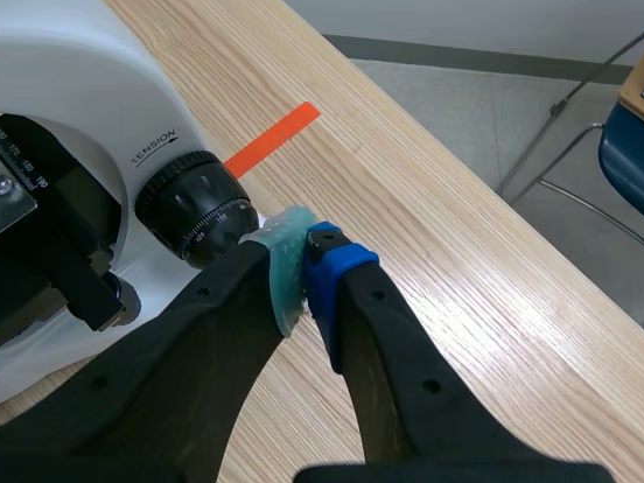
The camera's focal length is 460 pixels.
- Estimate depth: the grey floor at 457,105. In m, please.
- 1.302 meters
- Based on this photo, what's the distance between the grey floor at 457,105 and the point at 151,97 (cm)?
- 124.3 centimeters
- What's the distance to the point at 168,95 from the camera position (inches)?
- 8.2 inches
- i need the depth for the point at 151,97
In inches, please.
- 7.9 inches
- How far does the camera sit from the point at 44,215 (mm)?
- 201 millimeters
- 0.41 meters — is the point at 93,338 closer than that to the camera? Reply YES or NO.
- YES
